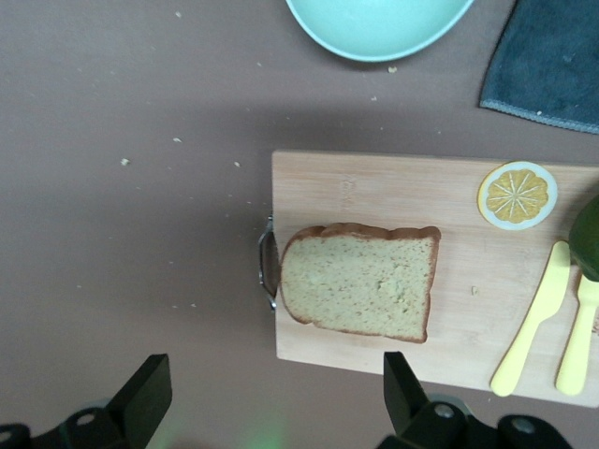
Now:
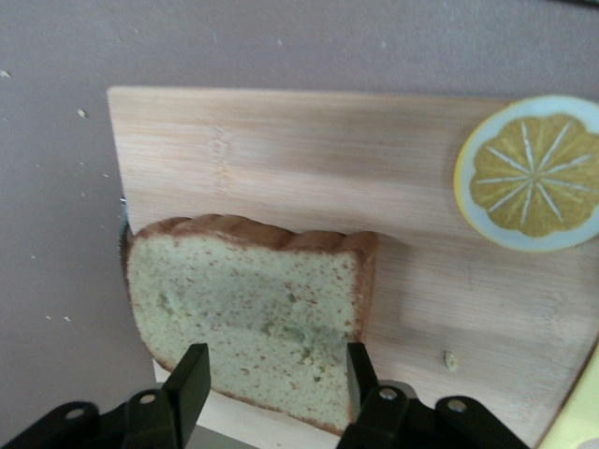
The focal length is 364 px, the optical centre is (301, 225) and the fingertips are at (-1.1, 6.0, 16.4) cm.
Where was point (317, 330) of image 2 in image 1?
[408, 281]
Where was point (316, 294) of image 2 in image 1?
[409, 261]
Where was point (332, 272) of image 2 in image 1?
[419, 248]
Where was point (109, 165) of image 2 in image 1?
[254, 196]
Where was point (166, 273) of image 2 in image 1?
[312, 260]
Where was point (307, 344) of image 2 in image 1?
[399, 291]
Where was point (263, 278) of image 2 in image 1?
[378, 256]
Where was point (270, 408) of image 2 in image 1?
[373, 334]
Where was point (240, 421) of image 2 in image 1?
[339, 353]
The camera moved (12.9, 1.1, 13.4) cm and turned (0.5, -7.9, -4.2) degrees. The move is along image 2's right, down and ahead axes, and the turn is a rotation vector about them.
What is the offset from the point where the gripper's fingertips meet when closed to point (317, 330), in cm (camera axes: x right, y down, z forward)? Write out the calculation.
Same point in image 1: (408, 281)
Lens distortion: small
Without the rotation = (408, 281) rotated by (-0.5, 7.9, 4.2) degrees = (461, 297)
Parallax in x = 461 − 317 = 144 px
Pixels from centre = 461 − 301 = 160 px
Depth = (focal length × move right − pixels from centre × move ahead) ÷ parallax = (364 × 12.9 − 160 × 13.4) ÷ 144 = (4695.6 − 2144) ÷ 144 = 2551.6 ÷ 144 = 17.7 cm
Right of the camera = (x − centre x) × depth ÷ focal length = (317 − 301) × 17.7 ÷ 364 = 0.8 cm
Down from the camera = (y − centre y) × depth ÷ focal length = (330 − 225) × 17.7 ÷ 364 = 5.1 cm
Offset = (right, down, depth) − fingertips = (0.8, 5.1, 17.7) − (-1.1, 6.0, 16.4) = (1.9, -0.9, 1.3) cm
Between the fingers? maybe
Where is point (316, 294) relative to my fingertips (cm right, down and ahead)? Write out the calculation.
Same point in image 1: (409, 261)
Lens distortion: small
Without the rotation = (409, 261) rotated by (-0.5, 7.9, 4.2) degrees = (463, 276)
Parallax in x = 463 − 316 = 147 px
Pixels from centre = 463 − 301 = 162 px
Depth = (focal length × move right − pixels from centre × move ahead) ÷ parallax = (364 × 12.9 − 162 × 13.4) ÷ 147 = (4695.6 − 2170.8) ÷ 147 = 2524.8 ÷ 147 = 17.2 cm
Right of the camera = (x − centre x) × depth ÷ focal length = (316 − 301) × 17.2 ÷ 364 = 0.7 cm
Down from the camera = (y − centre y) × depth ÷ focal length = (294 − 225) × 17.2 ÷ 364 = 3.3 cm
Offset = (right, down, depth) − fingertips = (0.7, 3.3, 17.2) − (-1.1, 6.0, 16.4) = (1.8, -2.7, 0.8) cm
Between the fingers? no
